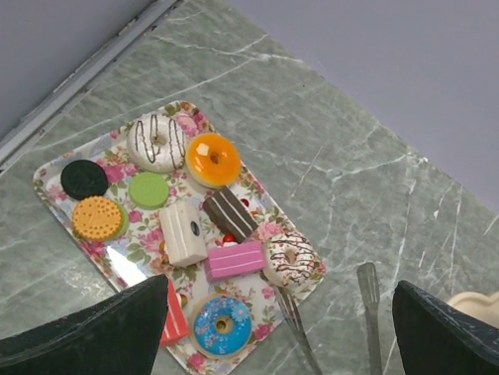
> Measured from the orange doughnut at (213, 161), is the floral tray at (130, 258) up or down in the camera frame?
Options: up | down
down
> For the floral tray at (130, 258) to end up at the orange doughnut at (213, 161), does it shift right or left?
Options: left | right
right
> So, is the white doughnut at (155, 139) currently left of my fingers?
Options: Yes | No
Yes
> To bring the white doughnut at (155, 139) over to the floral tray at (130, 258), does the robot need to move it down or up in the image?
Options: down | up
down
